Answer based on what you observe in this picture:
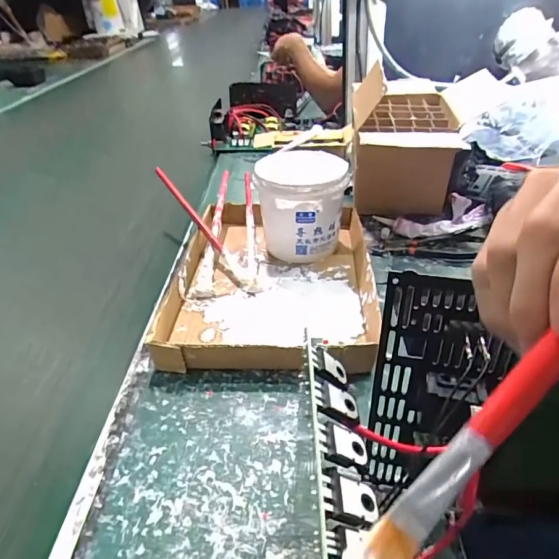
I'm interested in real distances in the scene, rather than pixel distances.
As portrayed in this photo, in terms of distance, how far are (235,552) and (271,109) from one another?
974mm

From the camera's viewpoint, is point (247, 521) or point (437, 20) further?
point (437, 20)

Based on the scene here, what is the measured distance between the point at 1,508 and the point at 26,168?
49.72 inches

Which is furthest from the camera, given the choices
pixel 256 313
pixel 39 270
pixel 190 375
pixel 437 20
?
pixel 39 270

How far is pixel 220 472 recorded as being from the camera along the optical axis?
1.171 ft

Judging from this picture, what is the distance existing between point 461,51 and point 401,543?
99.9 cm

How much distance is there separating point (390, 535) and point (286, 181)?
54.4 centimetres

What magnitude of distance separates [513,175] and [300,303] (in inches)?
15.95

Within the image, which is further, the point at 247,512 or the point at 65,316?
the point at 65,316

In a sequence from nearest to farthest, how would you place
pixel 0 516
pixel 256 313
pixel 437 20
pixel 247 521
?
pixel 247 521 → pixel 256 313 → pixel 437 20 → pixel 0 516

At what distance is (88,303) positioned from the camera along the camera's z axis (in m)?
2.168

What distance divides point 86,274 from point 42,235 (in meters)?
0.262

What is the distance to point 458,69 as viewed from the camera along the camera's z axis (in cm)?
91.6

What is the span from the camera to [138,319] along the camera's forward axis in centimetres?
213.5

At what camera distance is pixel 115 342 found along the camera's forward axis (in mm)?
2127

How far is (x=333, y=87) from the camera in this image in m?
1.172

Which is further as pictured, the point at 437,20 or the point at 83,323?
the point at 83,323

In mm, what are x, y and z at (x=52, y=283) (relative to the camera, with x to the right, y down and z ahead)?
(-1109, 13, 2158)

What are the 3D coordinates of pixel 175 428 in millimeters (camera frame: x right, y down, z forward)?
(-91, 131, 391)

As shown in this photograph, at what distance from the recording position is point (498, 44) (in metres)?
0.883

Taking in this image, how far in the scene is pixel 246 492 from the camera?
1.124 feet

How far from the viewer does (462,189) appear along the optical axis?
0.685 m

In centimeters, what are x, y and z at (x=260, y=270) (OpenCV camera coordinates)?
(-2.5, -1.3, 57.5)
